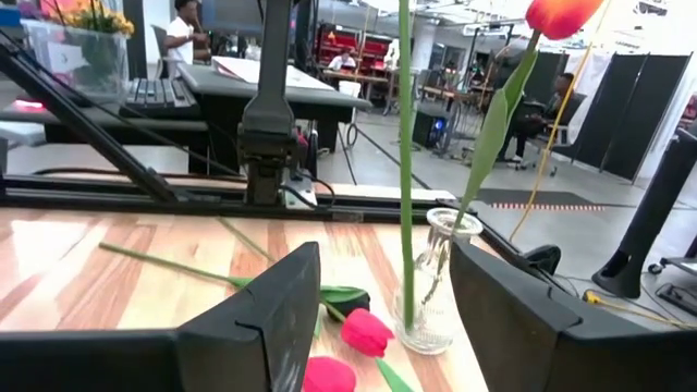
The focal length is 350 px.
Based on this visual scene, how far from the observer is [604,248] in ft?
9.394

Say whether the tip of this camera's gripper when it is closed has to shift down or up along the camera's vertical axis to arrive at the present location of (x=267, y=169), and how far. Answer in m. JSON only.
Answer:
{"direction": "up", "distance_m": 0.061}

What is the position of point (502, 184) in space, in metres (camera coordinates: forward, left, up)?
(4.069, -1.727, 0.143)

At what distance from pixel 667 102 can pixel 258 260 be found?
5854mm

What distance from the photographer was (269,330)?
0.207ft

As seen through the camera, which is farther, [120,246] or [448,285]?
[120,246]

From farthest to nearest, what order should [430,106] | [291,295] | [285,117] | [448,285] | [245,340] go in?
[430,106] > [285,117] > [448,285] > [291,295] > [245,340]

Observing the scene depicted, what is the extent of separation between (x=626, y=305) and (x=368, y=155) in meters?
2.992

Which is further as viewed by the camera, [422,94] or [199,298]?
[422,94]

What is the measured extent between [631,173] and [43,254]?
20.127ft

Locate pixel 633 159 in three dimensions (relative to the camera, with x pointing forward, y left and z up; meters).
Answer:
(4.783, -3.845, 0.514)

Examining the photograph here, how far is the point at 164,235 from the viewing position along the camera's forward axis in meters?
0.471

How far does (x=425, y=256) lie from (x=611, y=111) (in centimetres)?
594.2

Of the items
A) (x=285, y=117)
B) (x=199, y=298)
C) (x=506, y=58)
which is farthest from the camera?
(x=506, y=58)

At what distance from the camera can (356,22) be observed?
5415 millimetres

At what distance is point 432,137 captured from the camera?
5.212 meters

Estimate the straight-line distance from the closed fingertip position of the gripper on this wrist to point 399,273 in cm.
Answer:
37.4

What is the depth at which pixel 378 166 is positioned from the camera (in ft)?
13.310

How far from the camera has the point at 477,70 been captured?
4979 mm

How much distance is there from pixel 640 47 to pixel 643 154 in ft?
4.536

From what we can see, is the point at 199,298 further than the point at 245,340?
Yes

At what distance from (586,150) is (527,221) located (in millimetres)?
2925

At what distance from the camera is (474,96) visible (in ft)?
16.219

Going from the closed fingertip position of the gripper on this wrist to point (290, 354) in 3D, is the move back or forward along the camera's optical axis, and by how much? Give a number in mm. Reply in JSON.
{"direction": "back", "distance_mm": 32}

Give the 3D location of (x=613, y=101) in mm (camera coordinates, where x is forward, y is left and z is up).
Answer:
(4864, -3635, 1330)

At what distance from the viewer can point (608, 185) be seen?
4.791 m

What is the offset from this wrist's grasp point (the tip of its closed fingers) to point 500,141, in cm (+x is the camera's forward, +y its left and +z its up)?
(13.1, -9.0, 5.7)
